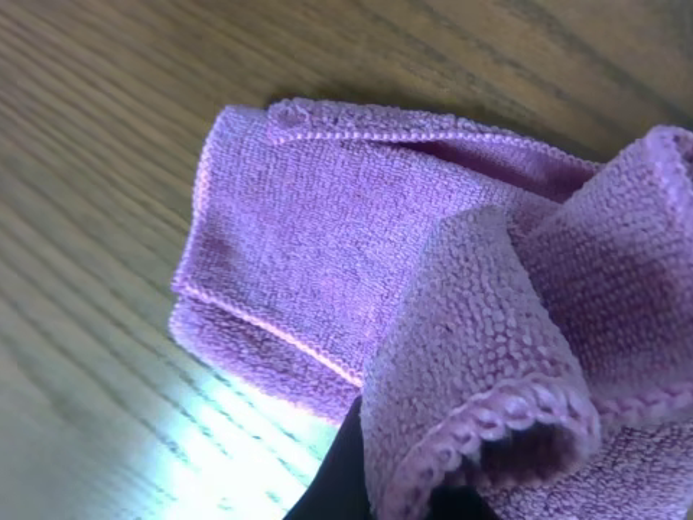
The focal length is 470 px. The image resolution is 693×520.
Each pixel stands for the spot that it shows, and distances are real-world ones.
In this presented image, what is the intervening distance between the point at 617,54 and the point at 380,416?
142 millimetres

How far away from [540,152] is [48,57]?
193 mm

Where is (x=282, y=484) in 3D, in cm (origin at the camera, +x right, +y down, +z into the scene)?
(-2.4, 8.5, 17.9)

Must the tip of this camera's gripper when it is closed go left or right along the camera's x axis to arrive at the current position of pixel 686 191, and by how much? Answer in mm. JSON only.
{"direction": "right", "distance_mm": 54}

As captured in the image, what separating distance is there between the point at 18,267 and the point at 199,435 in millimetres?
104

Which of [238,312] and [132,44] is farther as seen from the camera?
[132,44]

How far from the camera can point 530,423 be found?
60mm

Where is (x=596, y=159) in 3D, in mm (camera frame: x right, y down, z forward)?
(82, -33, 146)

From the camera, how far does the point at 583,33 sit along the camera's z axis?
14.5 centimetres

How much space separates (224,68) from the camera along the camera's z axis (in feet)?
0.579

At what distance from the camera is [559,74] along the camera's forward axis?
0.148 meters

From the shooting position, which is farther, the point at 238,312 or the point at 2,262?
the point at 2,262

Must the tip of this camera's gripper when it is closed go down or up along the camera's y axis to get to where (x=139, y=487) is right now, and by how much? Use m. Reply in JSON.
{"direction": "down", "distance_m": 0.057}

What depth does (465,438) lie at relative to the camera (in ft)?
0.199

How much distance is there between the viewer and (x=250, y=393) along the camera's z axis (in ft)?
0.593

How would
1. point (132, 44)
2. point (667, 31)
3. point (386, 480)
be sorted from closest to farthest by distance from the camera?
point (386, 480) < point (667, 31) < point (132, 44)

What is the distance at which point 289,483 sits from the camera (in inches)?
7.03

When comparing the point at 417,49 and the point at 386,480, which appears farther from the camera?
the point at 417,49

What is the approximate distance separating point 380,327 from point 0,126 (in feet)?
0.587

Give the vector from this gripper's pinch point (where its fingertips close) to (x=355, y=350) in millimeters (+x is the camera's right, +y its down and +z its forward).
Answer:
(-4, -5, 57)

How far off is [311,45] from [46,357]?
16.5 cm

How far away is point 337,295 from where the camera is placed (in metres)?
0.152

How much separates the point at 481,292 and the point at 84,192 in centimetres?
17.6

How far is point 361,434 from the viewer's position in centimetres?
7.4

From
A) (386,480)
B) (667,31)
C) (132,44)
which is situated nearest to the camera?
(386,480)

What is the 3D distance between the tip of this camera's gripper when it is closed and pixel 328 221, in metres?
0.072

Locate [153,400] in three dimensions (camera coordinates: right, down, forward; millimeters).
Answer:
(-76, 56, 191)
